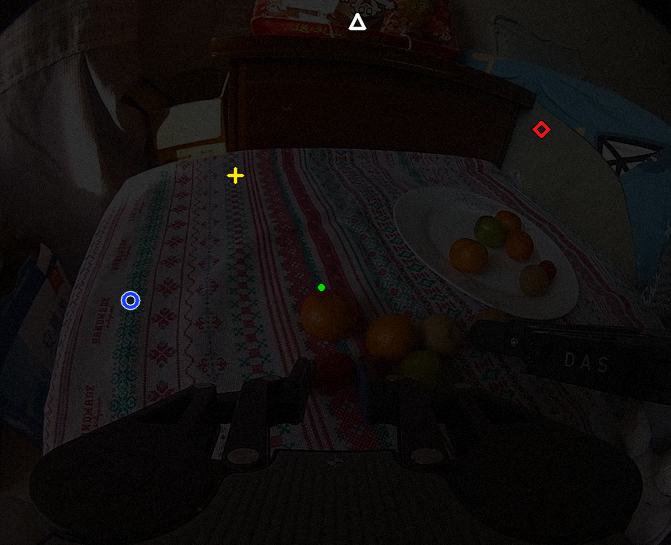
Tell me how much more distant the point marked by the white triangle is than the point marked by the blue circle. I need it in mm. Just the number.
230
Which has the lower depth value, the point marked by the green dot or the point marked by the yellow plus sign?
point marked by the green dot
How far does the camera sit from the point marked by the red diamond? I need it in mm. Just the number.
388
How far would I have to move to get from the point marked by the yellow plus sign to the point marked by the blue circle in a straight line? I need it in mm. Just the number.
199
